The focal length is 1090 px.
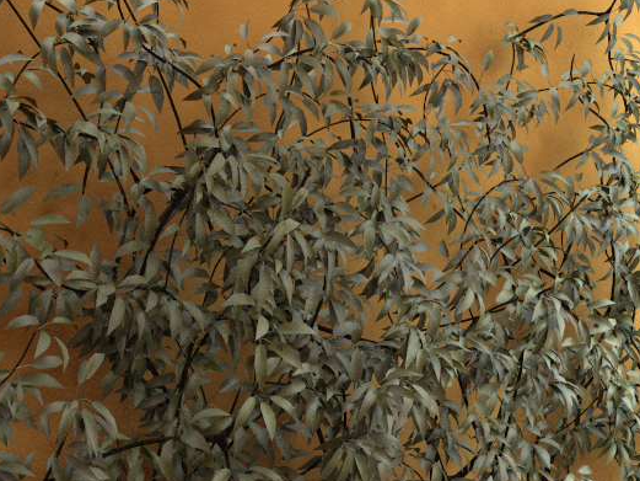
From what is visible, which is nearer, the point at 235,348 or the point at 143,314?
the point at 143,314

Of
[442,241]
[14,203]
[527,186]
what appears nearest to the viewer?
[14,203]

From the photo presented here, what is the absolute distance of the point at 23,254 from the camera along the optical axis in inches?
82.5

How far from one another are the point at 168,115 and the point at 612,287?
1.39m

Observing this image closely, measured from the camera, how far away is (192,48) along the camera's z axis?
2.61 m

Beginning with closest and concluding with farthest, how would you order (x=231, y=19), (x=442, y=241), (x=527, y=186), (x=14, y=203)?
(x=14, y=203) < (x=527, y=186) < (x=231, y=19) < (x=442, y=241)

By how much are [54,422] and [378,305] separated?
912mm

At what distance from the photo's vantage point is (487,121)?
2750 mm

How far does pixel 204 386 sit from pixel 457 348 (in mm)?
625

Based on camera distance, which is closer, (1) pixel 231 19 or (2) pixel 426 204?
(1) pixel 231 19

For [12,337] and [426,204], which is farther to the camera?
[426,204]

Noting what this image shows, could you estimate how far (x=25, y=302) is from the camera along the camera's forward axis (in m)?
2.35

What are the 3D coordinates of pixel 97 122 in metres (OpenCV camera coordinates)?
(-0.49, -0.26, 2.46)

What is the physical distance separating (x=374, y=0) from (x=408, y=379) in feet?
3.00

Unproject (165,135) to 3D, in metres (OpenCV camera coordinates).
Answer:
(-0.36, -0.24, 2.56)

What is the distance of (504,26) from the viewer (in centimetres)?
319

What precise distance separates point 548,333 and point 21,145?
4.10ft

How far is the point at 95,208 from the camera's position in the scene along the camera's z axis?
2451 mm

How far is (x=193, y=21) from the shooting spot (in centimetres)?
261

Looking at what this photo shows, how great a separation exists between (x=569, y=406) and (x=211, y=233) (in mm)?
1058

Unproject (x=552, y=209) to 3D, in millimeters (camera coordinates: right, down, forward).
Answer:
(704, -93, 3270)

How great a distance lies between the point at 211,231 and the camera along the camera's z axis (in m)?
2.36

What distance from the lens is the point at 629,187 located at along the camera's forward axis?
10.1 ft
